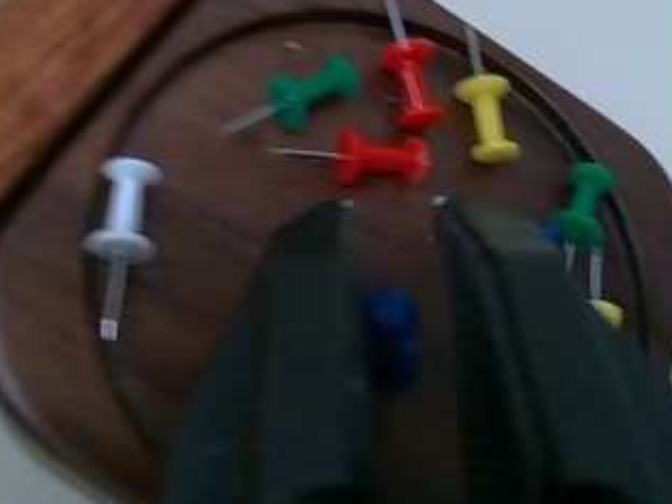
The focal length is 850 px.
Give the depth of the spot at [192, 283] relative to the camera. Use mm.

Approx. 112 mm

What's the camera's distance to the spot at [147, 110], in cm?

Approx. 11.7 cm

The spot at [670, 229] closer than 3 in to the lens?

No

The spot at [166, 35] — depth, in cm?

Approx. 12.2 cm

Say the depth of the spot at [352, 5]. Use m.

Approx. 0.135 m

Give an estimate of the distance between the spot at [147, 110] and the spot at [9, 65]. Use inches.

Approx. 0.8 in

